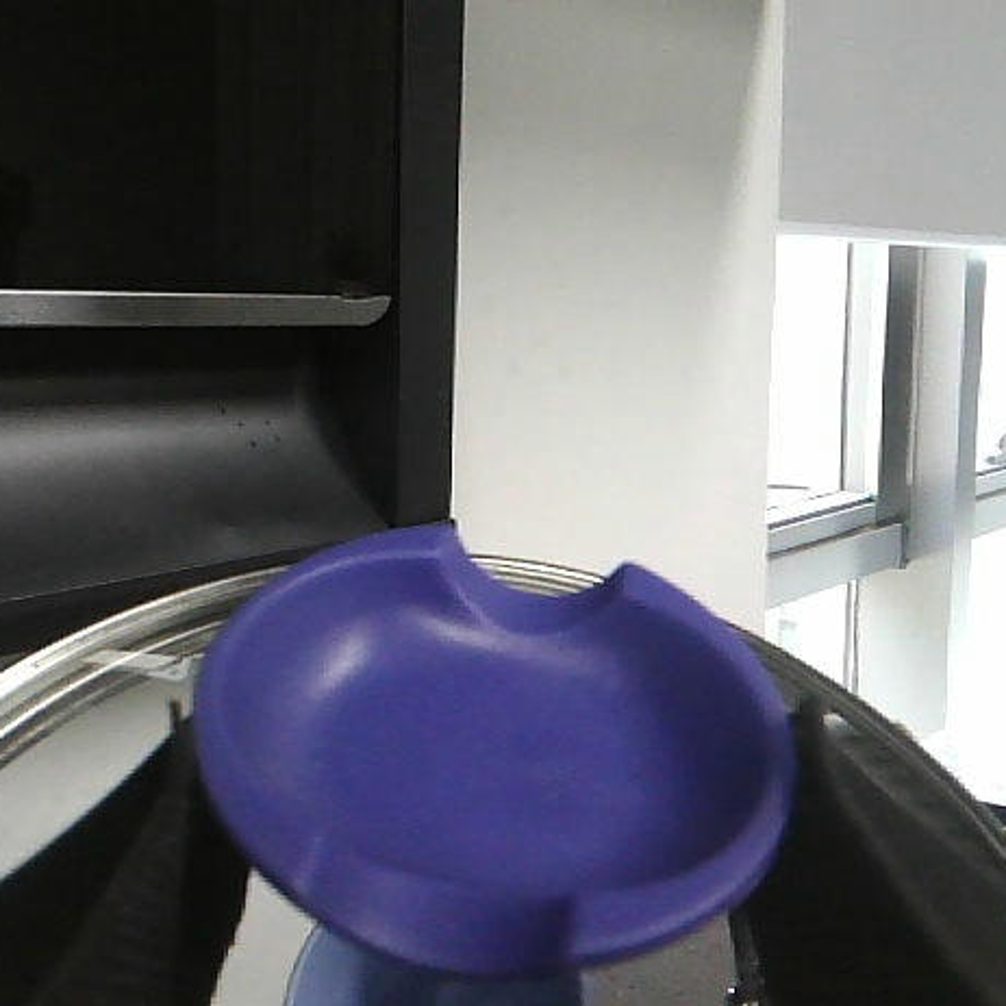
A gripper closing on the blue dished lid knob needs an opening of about 2.3 inches.
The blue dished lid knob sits 4.3 inches from the camera.
